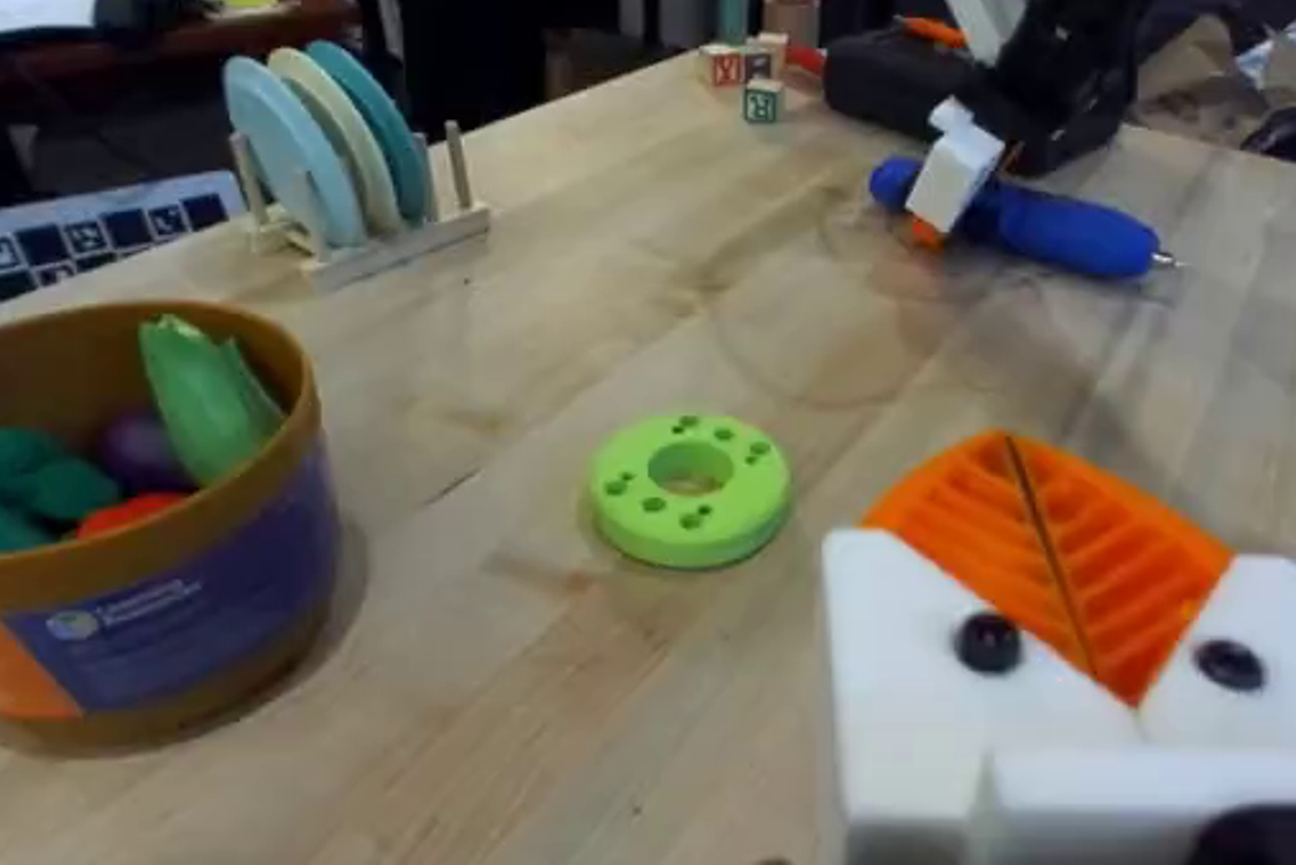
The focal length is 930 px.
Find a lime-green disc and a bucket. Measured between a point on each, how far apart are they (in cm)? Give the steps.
Lime-green disc: at (692, 473), depth ≈ 42.5 cm
Bucket: at (146, 621), depth ≈ 27.3 cm
Gap in the image plane ≈ 15.0 cm
Depth gap = 42.5 − 27.3 = 15.2 cm
Straight-line distance = √(gap in the image plane² + depth gap²) = √(15.0² + 15.2²) = 21.4 cm
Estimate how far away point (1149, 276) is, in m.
0.64
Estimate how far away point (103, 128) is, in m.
1.28
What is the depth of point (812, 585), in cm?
38.4
